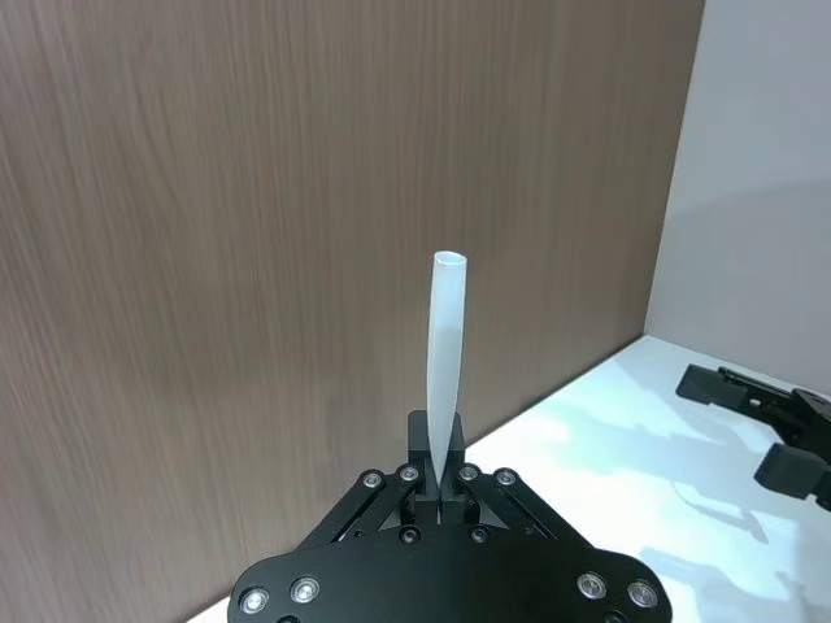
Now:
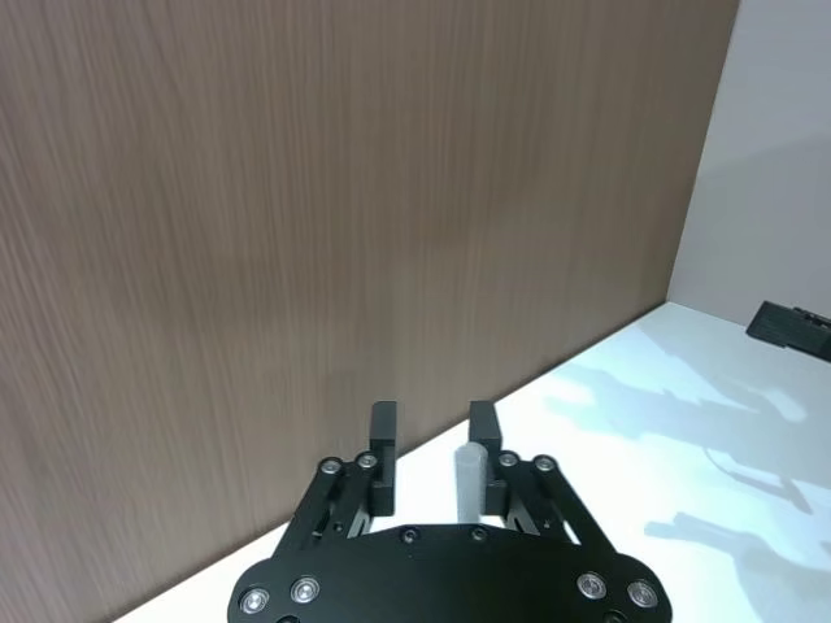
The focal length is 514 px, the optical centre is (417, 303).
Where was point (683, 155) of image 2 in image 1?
[651, 199]
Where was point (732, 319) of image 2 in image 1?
[707, 352]
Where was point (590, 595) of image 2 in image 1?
on the gripper
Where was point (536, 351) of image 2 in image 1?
[515, 390]
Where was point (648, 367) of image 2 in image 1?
[623, 402]
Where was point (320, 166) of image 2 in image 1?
[302, 246]
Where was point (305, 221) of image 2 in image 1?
[291, 294]
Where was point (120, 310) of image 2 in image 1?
[126, 385]
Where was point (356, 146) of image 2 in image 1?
[335, 224]
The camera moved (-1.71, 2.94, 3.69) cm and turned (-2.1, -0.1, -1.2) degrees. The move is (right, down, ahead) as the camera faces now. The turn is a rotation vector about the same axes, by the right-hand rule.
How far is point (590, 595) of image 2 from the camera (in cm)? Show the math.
Same point in image 1: it moves with the camera, so can't triangulate
Depth ≈ 11.0 cm
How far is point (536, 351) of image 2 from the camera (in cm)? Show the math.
Same point in image 1: (515, 390)
Lens distortion: small
Corrected for the turn = (515, 390) rotated by (2.1, 0.1, 1.2) degrees = (514, 373)
Parallax in x = 514 - 536 = -22 px
Pixels from centre = 514 - 417 = 97 px
Depth = (focal length * move right - pixels from centre * move ahead) / parallax = (514 * (-1.71) - 97 * 3.69) / (-22) = (-878.94 - 357.93) / (-22) = -1236.87 / (-22) = 56.2 cm
